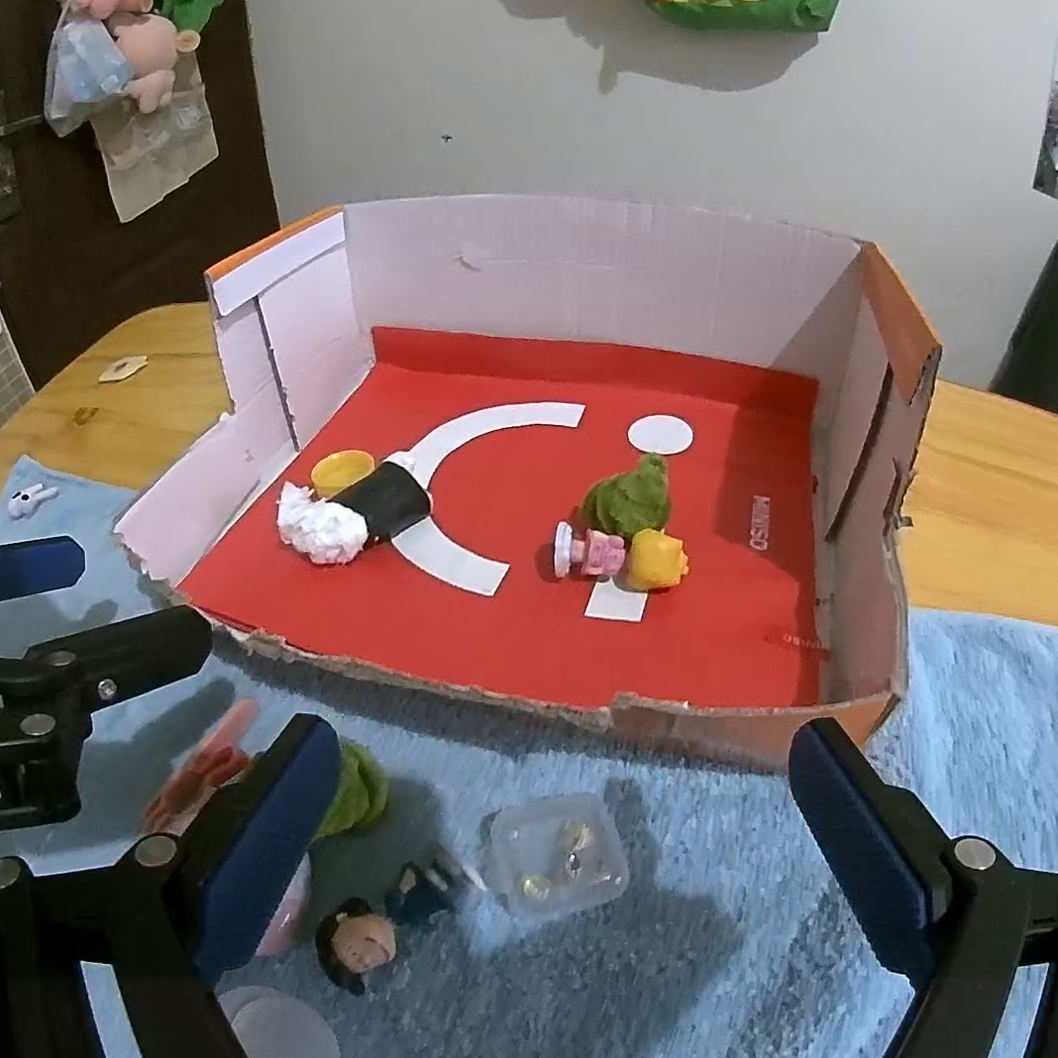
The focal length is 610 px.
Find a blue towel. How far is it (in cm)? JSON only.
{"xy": [678, 1043], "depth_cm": 12.3}
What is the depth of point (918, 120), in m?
0.762
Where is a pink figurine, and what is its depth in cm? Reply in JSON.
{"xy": [595, 556], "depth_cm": 22.1}
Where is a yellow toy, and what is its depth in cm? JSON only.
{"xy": [656, 561], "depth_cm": 21.6}
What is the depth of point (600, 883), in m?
0.155
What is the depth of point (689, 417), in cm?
30.4
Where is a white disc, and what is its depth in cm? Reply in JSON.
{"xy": [662, 435], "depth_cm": 29.5}
